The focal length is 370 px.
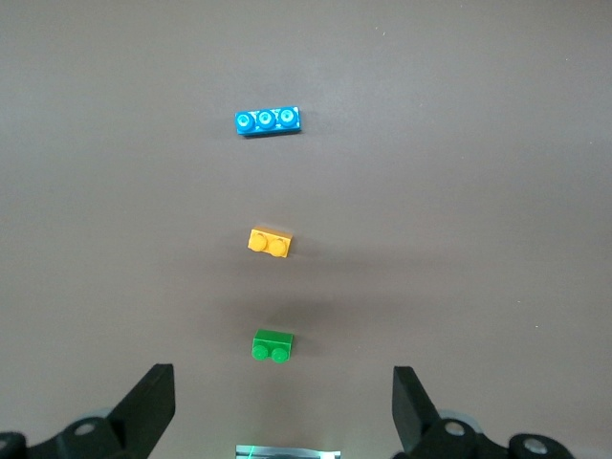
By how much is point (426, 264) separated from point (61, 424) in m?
0.735

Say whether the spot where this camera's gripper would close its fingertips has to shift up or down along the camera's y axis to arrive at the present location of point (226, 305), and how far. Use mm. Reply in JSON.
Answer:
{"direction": "down", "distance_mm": 61}

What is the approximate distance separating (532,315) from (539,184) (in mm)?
219

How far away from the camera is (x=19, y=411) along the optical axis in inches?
27.28

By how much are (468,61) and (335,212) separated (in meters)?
0.302

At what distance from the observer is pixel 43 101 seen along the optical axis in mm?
587

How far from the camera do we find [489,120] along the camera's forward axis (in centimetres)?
56.7

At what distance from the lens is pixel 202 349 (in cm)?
65.4

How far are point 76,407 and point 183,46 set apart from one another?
67.0 centimetres

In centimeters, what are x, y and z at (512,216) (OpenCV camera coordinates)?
(32.6, -2.7, 59.2)

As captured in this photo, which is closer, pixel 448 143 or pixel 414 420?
pixel 414 420

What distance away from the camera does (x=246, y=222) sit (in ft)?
2.000

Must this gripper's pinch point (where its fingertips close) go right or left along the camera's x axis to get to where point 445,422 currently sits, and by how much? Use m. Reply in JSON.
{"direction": "right", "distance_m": 0.050}

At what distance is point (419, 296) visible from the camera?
621 millimetres

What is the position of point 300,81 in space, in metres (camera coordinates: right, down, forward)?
(-0.013, -0.233, 0.567)

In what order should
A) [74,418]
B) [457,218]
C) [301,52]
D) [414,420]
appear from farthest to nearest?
[74,418]
[457,218]
[301,52]
[414,420]

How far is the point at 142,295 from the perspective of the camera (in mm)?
640

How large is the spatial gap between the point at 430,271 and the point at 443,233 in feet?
0.213

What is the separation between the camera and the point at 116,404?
681 mm

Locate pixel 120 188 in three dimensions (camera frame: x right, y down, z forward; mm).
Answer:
(-310, -74, 608)

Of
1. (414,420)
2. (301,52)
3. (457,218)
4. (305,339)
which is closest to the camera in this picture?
(414,420)

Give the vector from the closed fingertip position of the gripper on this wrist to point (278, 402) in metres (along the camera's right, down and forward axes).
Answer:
(-0.044, 0.242, 0.503)

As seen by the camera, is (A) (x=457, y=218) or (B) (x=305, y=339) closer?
(A) (x=457, y=218)

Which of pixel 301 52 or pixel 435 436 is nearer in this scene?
pixel 435 436

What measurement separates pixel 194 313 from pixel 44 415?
14.40 inches

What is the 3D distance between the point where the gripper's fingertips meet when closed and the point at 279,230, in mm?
452

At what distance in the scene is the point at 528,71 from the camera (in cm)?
55.2
